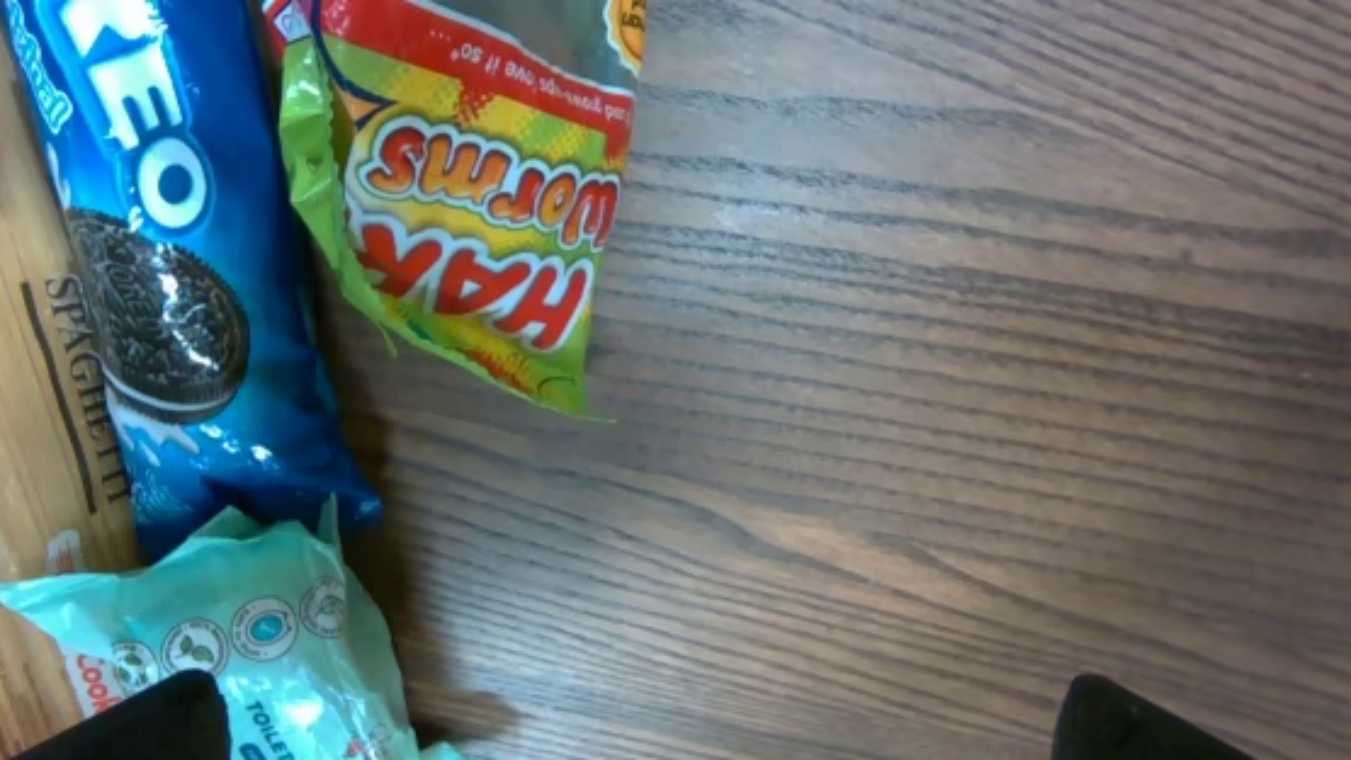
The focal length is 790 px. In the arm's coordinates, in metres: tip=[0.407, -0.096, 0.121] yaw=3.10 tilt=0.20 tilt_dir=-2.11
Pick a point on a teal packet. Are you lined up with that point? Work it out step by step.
Teal packet: pixel (251, 608)
Where the gripper would land: (584, 431)
Error right in the picture ≈ -0.077 m
Error up in the picture ≈ -0.028 m
Picture right, in the arm's axes = (cos(yaw), sin(yaw)) = (cos(3.10), sin(3.10)) = (-0.999, 0.042)
Picture up, in the arm's axes = (-sin(yaw), cos(yaw)) = (-0.042, -0.999)
Move = error right * picture right + error up * picture up = -0.077 * (-0.999, 0.042) + (-0.028) * (-0.042, -0.999) = (0.078, 0.025) m
Goal = tip + move = (0.407, -0.096) + (0.078, 0.025) = (0.485, -0.071) m
Distance to move = sqrt(0.078^2 + 0.025^2) = 0.082 m
Lined up (within 0.02 m)? 0.082 >= 0.02, so no
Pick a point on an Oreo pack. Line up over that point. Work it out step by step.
Oreo pack: pixel (137, 69)
Where the gripper would land: (584, 431)
Error right in the picture ≈ -0.088 m
Error up in the picture ≈ 0.085 m
Picture right, in the arm's axes = (cos(yaw), sin(yaw)) = (cos(3.10), sin(3.10)) = (-0.999, 0.042)
Picture up, in the arm's axes = (-sin(yaw), cos(yaw)) = (-0.042, -0.999)
Move = error right * picture right + error up * picture up = -0.088 * (-0.999, 0.042) + 0.085 * (-0.042, -0.999) = (0.084, -0.089) m
Goal = tip + move = (0.407, -0.096) + (0.084, -0.089) = (0.491, -0.185) m
Distance to move = sqrt(0.084^2 + (-0.089)^2) = 0.122 m
Already lined up (within 0.02 m)? 0.122 >= 0.02, so no
